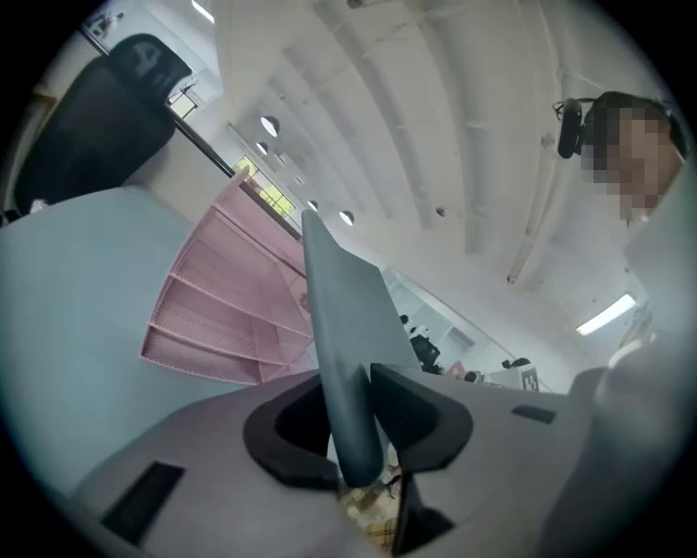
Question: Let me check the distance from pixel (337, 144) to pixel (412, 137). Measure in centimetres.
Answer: 212.4 cm

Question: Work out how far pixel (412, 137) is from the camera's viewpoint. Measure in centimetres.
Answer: 234.3 cm

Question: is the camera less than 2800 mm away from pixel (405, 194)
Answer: no

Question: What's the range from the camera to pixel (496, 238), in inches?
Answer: 102.4 in

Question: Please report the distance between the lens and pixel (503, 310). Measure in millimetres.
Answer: 2743 mm

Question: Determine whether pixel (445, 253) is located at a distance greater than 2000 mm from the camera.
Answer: yes

